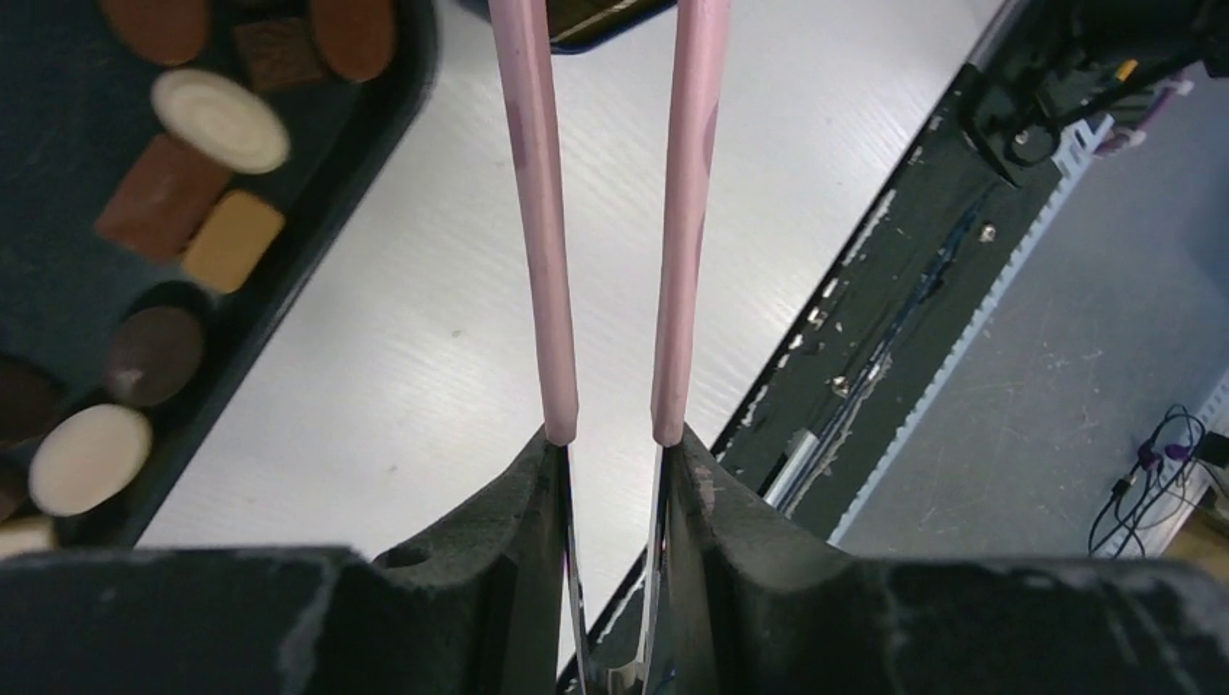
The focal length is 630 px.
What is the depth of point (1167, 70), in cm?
30.4
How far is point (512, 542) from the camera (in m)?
0.08
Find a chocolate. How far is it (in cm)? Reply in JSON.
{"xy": [155, 354], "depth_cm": 19.9}
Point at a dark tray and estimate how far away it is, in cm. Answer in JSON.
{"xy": [78, 123], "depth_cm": 18.7}
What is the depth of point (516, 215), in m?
0.25
